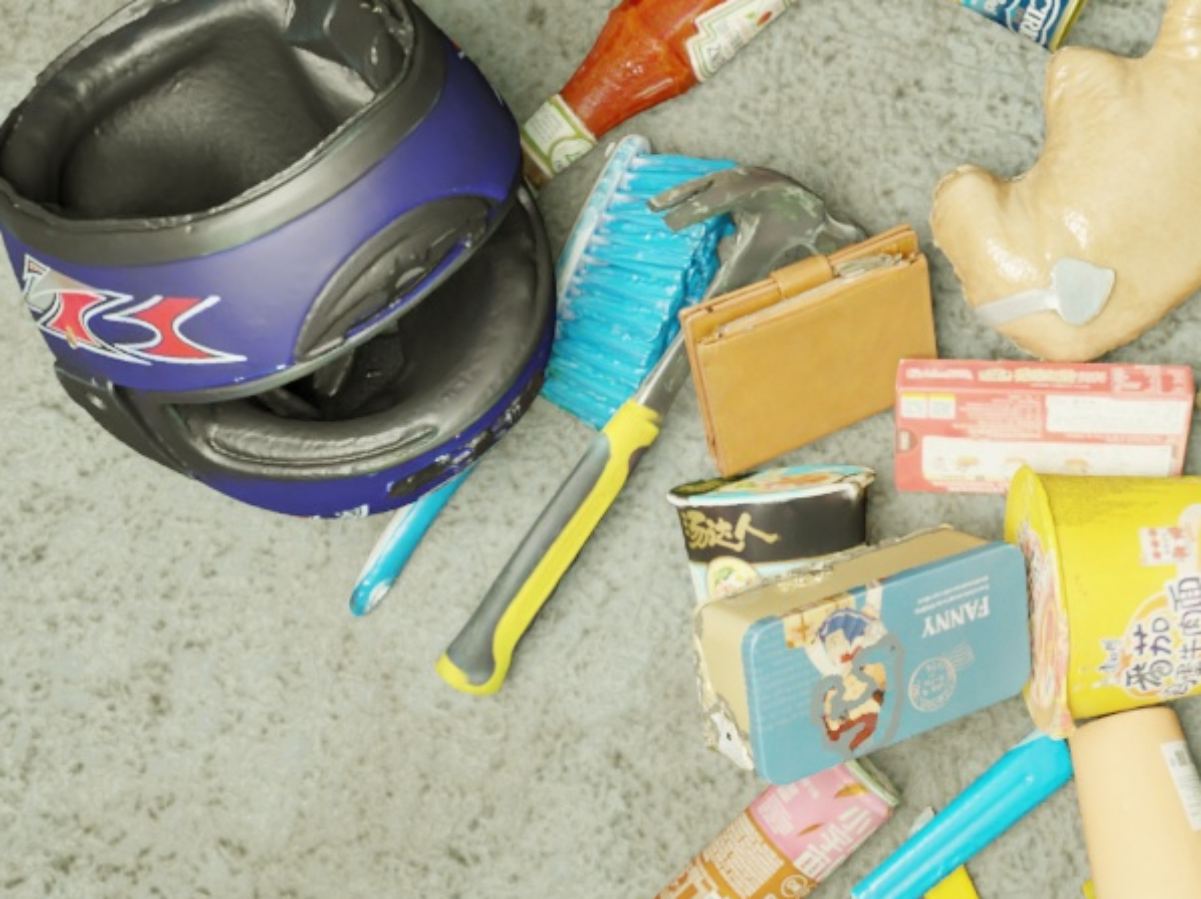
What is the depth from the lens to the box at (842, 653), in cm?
92.0
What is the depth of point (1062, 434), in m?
0.962
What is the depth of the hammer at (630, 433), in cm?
96.5
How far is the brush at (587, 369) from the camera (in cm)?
100.7
